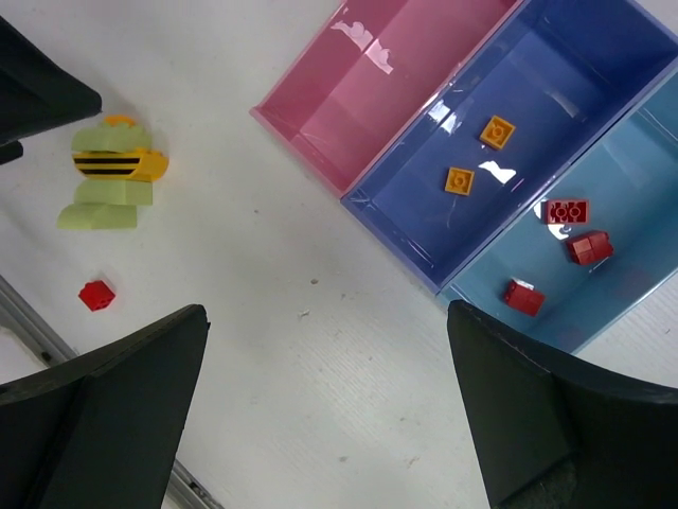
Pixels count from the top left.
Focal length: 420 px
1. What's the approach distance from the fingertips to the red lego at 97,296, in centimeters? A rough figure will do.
~12 cm.
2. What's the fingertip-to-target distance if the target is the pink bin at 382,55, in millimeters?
~214 mm.
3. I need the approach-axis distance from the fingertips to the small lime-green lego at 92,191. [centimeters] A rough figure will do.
~16 cm.
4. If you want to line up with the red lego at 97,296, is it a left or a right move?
Left.
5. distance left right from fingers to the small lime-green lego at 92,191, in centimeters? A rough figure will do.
Left: 18 cm.
